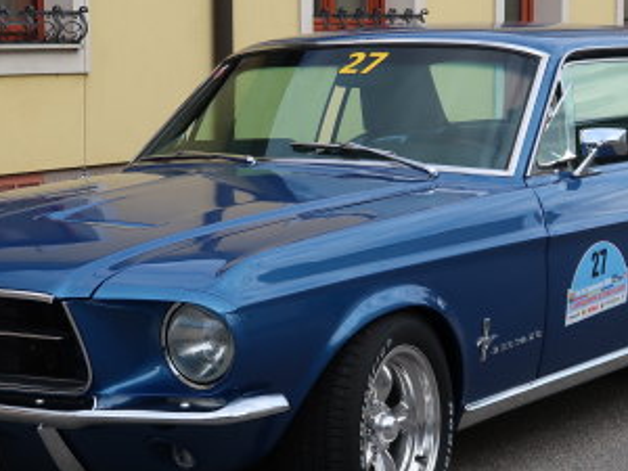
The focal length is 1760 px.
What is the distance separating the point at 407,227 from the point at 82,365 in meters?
1.13

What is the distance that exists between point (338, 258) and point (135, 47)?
255 inches

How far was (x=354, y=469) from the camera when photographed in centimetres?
481

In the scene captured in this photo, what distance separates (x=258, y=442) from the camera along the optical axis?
4662 millimetres

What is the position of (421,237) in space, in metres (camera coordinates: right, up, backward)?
(0.32, -0.01, -5.18)

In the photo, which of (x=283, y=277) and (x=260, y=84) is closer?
(x=283, y=277)

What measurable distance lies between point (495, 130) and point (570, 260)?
20.0 inches

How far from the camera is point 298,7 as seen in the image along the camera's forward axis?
12463mm

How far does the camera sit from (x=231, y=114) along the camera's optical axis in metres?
6.50

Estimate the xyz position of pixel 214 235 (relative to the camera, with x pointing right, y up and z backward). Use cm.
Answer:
(-28, 0, -489)

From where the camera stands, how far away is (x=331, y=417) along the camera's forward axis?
188 inches

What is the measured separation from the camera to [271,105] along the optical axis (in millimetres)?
6382

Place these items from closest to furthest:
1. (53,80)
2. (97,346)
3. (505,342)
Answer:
(97,346)
(505,342)
(53,80)

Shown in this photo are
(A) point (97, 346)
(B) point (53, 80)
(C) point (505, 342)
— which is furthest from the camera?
(B) point (53, 80)

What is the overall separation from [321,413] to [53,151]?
19.8 ft

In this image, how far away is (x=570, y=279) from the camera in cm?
587

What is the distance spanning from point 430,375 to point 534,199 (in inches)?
33.8

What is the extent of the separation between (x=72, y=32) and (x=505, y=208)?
553 cm

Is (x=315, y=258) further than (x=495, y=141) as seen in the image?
No

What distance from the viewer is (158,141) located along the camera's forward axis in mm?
6650

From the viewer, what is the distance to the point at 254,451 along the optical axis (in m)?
4.67

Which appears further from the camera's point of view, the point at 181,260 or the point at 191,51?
the point at 191,51

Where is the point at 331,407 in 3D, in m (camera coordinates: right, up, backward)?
(0.05, -0.47, -4.77)
